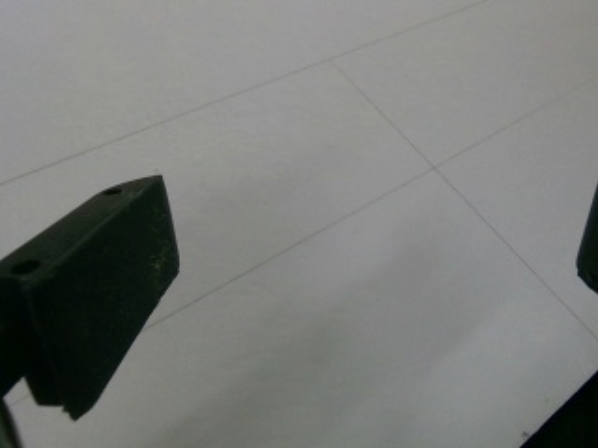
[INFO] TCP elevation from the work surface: 6 centimetres
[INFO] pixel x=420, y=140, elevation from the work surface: 0 centimetres
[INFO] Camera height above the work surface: 15 centimetres
